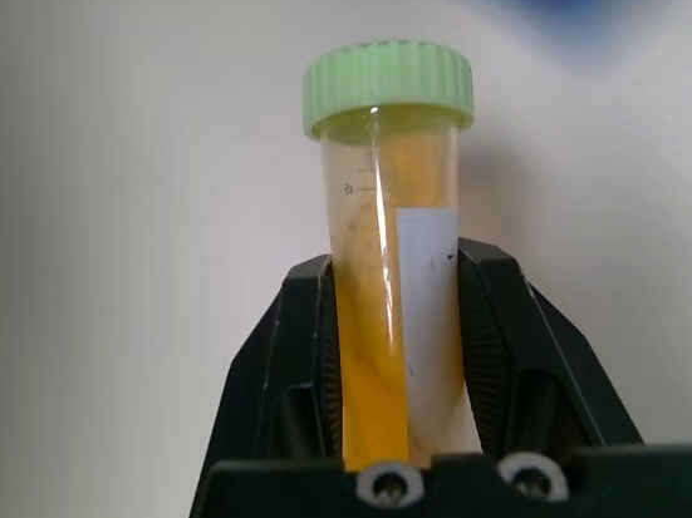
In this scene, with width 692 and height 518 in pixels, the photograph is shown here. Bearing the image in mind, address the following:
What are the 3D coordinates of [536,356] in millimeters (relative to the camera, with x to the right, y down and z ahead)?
(25, 13, 66)

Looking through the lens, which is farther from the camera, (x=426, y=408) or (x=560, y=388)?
(x=426, y=408)

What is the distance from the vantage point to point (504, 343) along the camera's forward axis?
0.068m

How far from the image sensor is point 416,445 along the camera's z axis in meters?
0.085

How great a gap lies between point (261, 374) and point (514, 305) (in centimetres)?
3.8

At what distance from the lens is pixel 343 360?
3.54 inches

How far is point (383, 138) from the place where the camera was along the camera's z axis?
3.32 inches

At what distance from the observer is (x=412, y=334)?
0.084m

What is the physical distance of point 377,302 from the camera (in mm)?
85

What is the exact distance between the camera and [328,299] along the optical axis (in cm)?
8.5

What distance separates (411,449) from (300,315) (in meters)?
0.031

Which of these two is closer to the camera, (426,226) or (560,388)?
(560,388)

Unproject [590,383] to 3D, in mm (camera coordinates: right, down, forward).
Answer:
(32, 16, 63)

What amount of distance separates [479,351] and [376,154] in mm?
37

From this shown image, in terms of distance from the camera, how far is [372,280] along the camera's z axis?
0.281 ft

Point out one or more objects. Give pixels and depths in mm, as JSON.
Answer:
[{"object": "yellow tube", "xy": [392, 269], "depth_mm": 84}]
